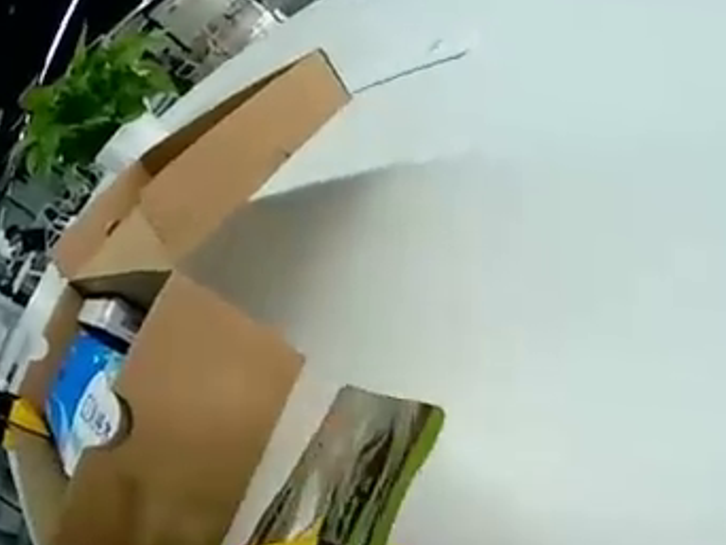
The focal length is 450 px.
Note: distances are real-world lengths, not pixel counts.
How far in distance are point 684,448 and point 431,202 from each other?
7.20 inches

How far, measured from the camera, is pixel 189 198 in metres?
0.183

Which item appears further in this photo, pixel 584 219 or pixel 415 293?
pixel 415 293

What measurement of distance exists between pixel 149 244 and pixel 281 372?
11.9cm

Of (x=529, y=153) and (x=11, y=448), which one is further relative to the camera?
(x=11, y=448)

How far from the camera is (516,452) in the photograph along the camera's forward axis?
14.3 centimetres

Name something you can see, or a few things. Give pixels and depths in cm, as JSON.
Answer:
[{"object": "smooth white bench", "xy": [661, 247], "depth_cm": 15.3}]

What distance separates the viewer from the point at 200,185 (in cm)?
18.8

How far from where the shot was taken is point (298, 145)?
0.232 meters

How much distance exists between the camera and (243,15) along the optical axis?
4593 millimetres

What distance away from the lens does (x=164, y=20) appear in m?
4.318

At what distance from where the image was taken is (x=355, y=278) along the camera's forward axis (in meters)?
0.254

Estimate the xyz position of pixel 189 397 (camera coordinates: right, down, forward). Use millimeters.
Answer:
(-77, 55, 183)

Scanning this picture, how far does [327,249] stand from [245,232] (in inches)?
4.94

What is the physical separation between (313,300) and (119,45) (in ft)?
2.412

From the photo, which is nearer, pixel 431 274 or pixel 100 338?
pixel 431 274

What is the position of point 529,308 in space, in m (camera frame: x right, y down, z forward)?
(0.069, 0.013, 0.176)

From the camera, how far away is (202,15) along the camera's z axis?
4460mm
